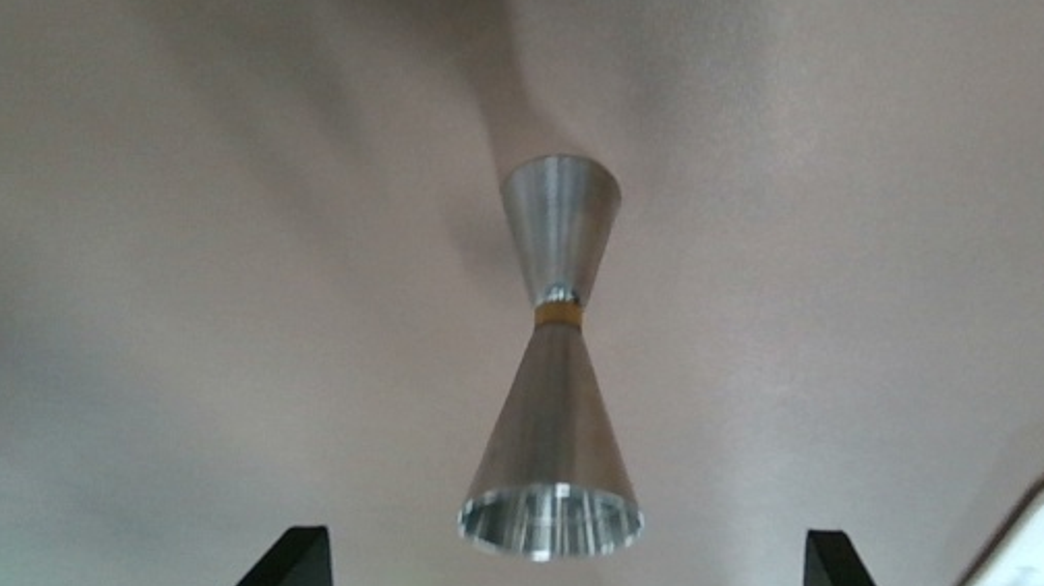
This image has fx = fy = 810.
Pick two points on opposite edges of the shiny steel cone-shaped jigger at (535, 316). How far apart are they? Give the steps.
True span ≈ 12.4 cm
Endpoints: (525, 164), (552, 558)
Span in the image = √((552 - 525)² + (558 - 164)²) = 395 px
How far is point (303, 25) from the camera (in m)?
0.22
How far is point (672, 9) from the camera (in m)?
0.22
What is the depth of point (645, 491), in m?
0.48
